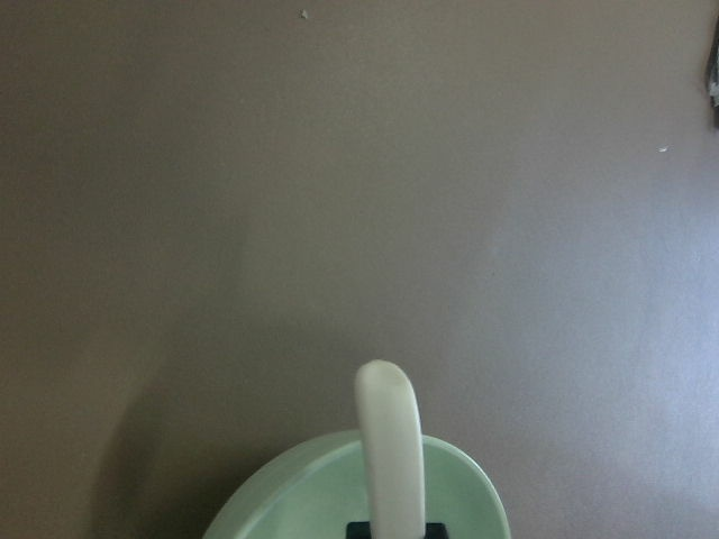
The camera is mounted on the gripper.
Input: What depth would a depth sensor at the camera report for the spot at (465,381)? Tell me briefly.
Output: The depth of the spot at (465,381) is 11 inches.
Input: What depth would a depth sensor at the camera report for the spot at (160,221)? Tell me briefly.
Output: The depth of the spot at (160,221) is 8 inches.
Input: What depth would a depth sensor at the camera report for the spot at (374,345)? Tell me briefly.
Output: The depth of the spot at (374,345) is 10 inches.
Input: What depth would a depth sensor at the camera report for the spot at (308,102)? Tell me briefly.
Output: The depth of the spot at (308,102) is 9 inches.
